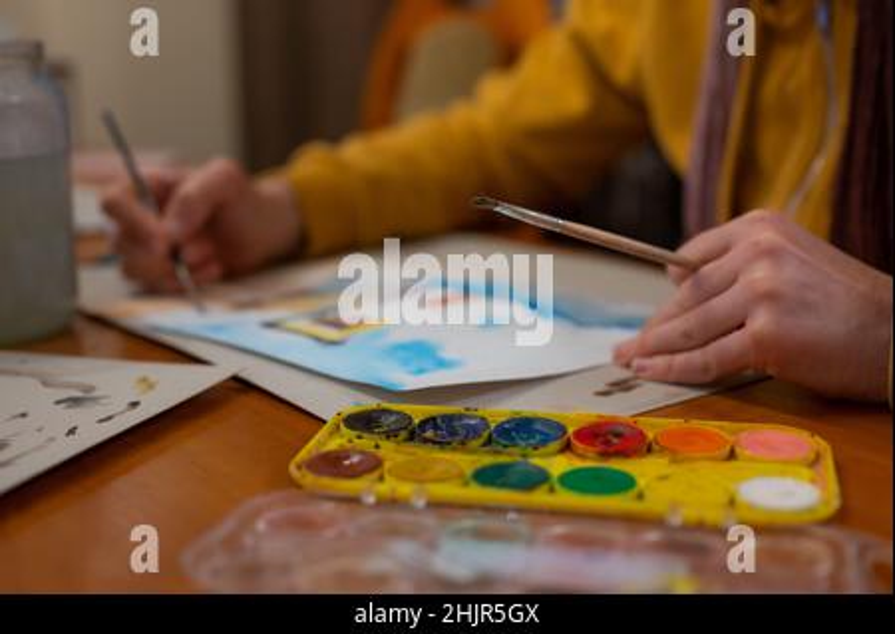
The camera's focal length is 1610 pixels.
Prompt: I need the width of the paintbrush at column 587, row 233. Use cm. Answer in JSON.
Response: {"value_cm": 0.6}

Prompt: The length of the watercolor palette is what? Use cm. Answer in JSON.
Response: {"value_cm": 21.0}

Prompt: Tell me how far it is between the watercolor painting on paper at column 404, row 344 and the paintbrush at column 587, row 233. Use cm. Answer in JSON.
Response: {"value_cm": 12.3}

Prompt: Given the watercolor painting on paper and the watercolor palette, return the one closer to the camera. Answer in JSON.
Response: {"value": "watercolor palette"}

